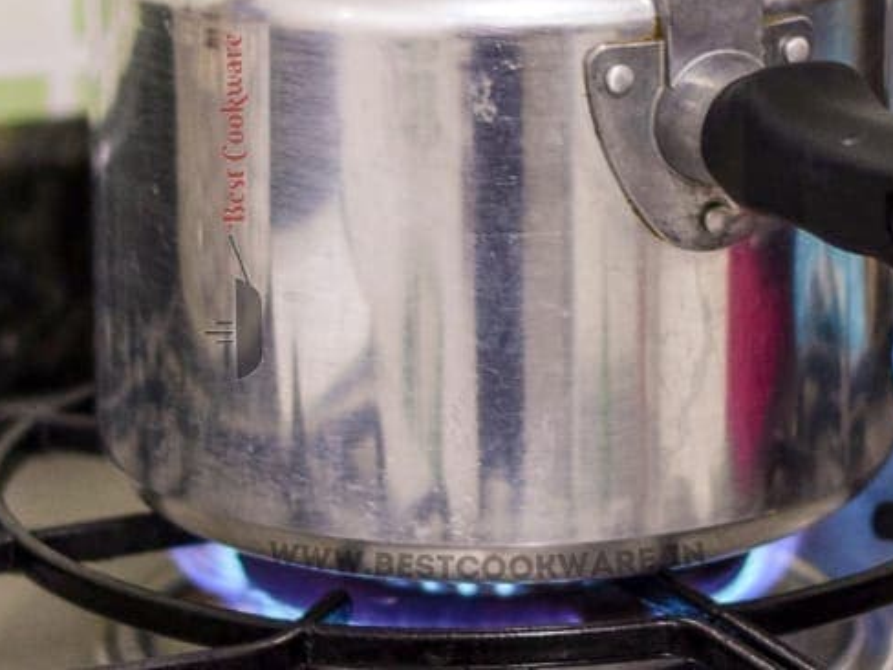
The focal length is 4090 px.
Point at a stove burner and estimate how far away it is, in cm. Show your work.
Location: (456, 597)
Edge pixels: (193, 586), (785, 581)
Apparent span = sqrt((785 - 193)^2 + (586 - 581)^2) = 592 px
Physical span ≈ 16.7 cm
Distance = focal length * physical span / apparent span = 4090 * 16.7 / 592 = 115.4 cm
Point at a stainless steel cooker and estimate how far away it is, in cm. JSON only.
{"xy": [520, 163], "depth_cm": 105.6}
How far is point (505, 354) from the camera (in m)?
1.071
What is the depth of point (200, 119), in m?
1.087
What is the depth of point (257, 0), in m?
1.067
